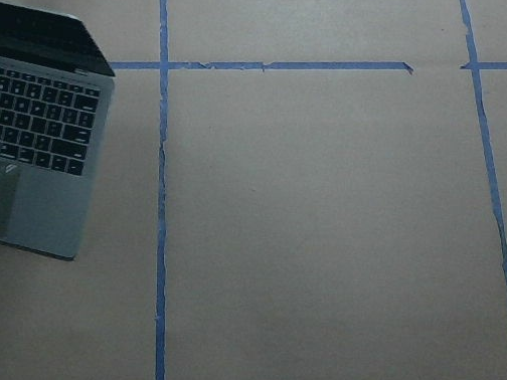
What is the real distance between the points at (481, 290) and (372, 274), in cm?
12.4
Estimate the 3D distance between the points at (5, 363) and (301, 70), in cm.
49.6
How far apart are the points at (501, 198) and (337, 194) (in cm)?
19.5
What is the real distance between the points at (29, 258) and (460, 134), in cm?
54.1
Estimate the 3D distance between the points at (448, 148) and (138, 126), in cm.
38.0
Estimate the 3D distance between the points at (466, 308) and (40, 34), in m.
0.579
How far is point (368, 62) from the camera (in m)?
0.900
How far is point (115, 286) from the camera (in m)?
0.797
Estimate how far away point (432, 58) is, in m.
0.902
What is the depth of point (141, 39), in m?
0.909
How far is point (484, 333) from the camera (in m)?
0.786
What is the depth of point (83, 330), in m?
0.784
